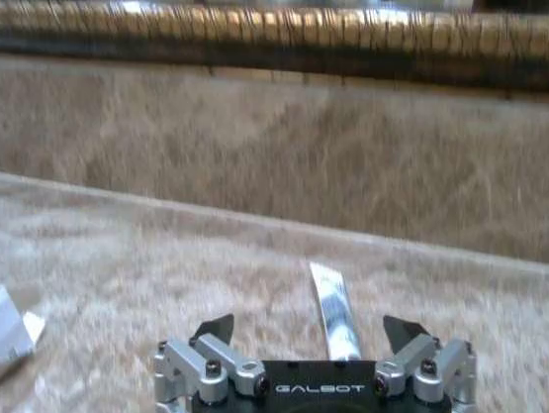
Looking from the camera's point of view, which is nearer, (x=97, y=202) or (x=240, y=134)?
(x=240, y=134)

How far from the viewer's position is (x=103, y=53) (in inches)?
15.59

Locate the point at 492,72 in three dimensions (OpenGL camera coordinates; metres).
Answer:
(0.197, 0.091, -0.283)

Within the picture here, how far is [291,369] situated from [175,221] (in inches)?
11.22

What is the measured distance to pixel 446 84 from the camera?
300 mm

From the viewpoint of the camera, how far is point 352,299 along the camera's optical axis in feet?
0.94

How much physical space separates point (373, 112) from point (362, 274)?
12.4 centimetres

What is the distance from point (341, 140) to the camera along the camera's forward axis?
0.34 meters

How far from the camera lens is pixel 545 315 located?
0.873 ft

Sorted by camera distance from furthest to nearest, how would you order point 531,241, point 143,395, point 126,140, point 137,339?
point 126,140 > point 531,241 > point 137,339 > point 143,395

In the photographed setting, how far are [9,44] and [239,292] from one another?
0.39 m

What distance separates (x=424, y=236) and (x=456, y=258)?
3.5cm

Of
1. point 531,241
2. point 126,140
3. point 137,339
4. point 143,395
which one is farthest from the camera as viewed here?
point 126,140

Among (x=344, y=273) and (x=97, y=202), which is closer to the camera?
(x=344, y=273)

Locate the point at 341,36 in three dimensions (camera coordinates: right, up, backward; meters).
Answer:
(0.064, 0.121, -0.309)

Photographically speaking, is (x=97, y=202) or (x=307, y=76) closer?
(x=307, y=76)

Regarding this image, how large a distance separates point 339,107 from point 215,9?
15.1 cm

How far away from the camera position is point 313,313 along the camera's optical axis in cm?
27.5

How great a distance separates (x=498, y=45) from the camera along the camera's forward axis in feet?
0.89

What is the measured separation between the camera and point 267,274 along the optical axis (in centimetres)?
31.5

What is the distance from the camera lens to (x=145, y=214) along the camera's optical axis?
1.336 feet

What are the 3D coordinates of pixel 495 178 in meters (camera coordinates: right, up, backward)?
(0.218, 0.021, -0.307)

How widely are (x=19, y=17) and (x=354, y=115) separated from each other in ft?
1.33
